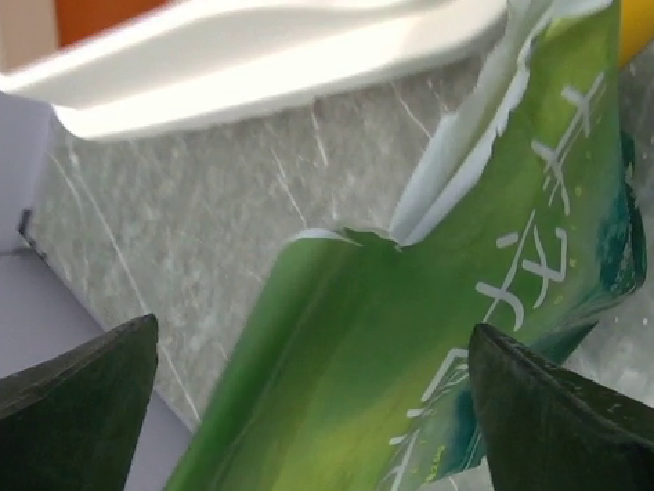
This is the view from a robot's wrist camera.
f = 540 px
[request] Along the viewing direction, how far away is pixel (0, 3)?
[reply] 38.4cm
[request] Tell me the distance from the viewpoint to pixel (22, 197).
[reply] 68.6cm
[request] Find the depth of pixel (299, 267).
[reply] 11.0cm
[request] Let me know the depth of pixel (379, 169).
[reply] 41.2cm
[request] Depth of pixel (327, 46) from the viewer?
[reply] 29.2cm
